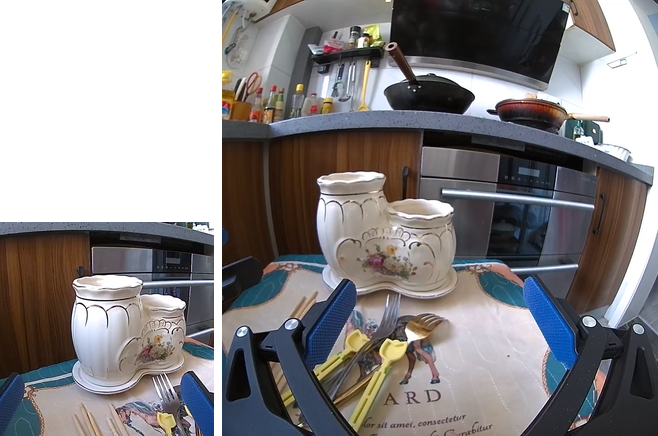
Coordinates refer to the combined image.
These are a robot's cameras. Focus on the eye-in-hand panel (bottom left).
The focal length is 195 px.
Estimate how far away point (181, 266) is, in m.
0.64
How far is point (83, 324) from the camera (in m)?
0.22
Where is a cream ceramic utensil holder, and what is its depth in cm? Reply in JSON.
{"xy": [121, 331], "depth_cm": 21.5}
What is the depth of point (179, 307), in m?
0.25
